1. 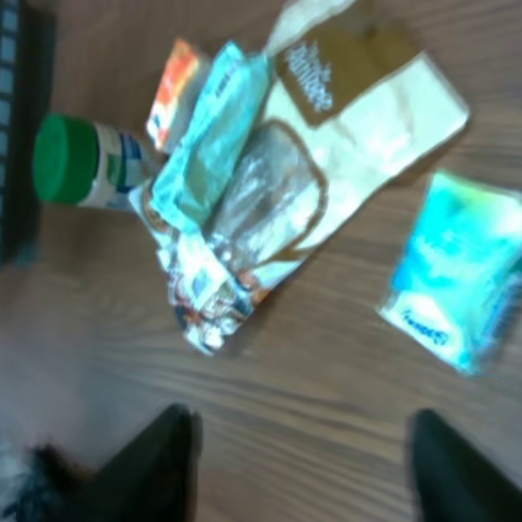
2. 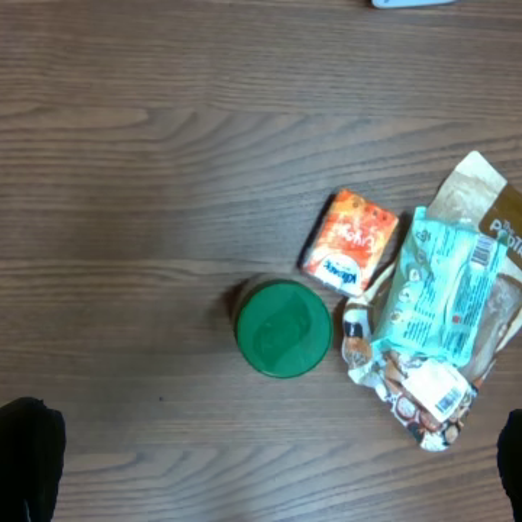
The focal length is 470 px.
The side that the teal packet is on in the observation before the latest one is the right.
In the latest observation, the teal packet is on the right.
